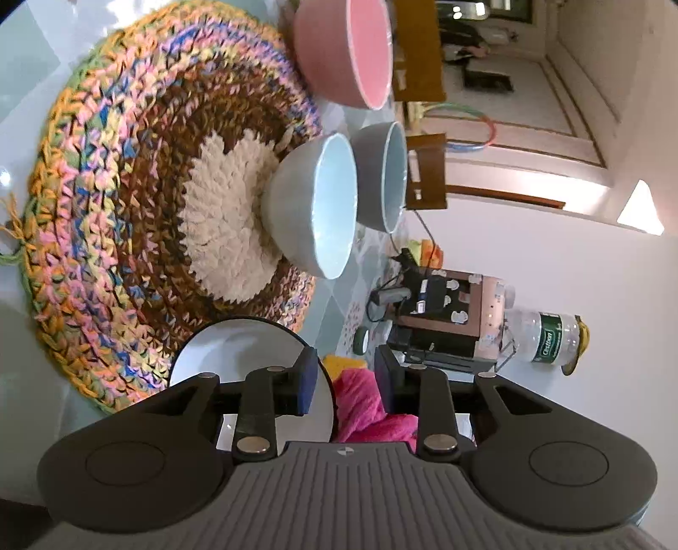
In camera coordinates, the spot at column 330, row 181 has a depth of 29.2 centimeters.
Depth-wise, the spot at column 375, row 61 exceeds the spot at column 198, row 388 by 22.8 centimeters.
Seen from the camera, the spot at column 488, row 218 lies at a depth of 132.7 centimeters.
